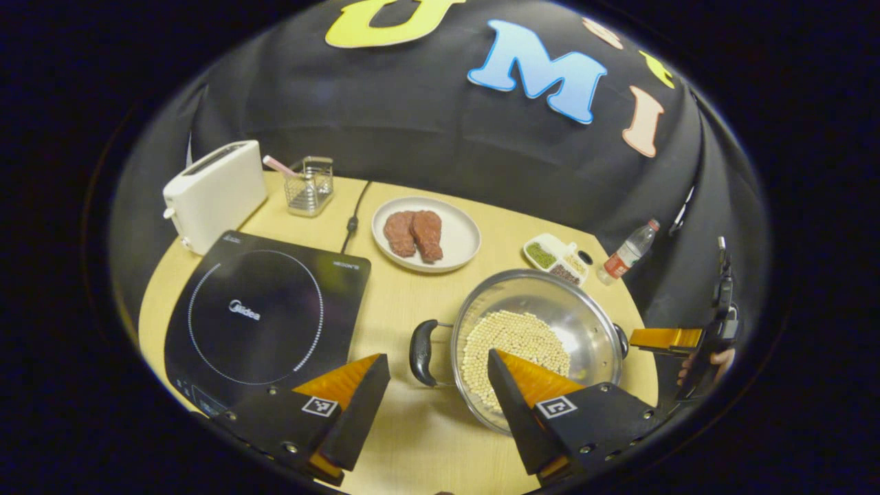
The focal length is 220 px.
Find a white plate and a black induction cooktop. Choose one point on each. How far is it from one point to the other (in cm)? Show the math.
White plate: at (459, 232), depth ≈ 47.1 cm
Black induction cooktop: at (261, 327), depth ≈ 17.7 cm
Offset in the image plane ≈ 28.9 cm
Depth offset = 47.1 − 17.7 = 29.4 cm
Straight-line distance = √(offset in the image plane² + depth offset²) = √(28.9² + 29.4²) = 41.2 cm
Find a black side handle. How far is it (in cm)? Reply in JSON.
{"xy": [420, 342], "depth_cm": 19.6}
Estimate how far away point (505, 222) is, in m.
0.576
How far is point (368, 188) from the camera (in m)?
0.541
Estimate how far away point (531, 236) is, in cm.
55.9
